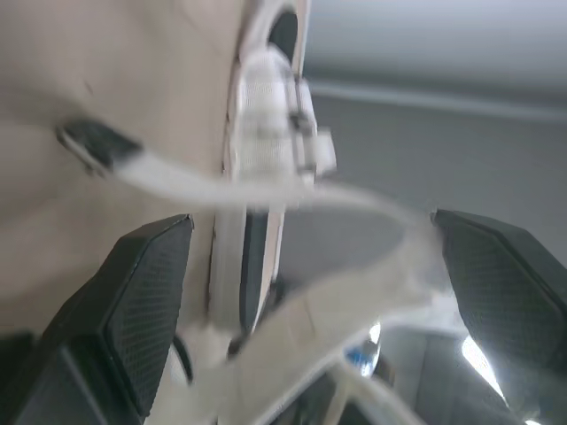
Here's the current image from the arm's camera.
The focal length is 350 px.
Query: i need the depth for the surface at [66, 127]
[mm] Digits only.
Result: 102
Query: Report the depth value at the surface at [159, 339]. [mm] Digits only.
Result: 77
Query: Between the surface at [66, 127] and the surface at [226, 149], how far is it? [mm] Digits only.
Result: 148
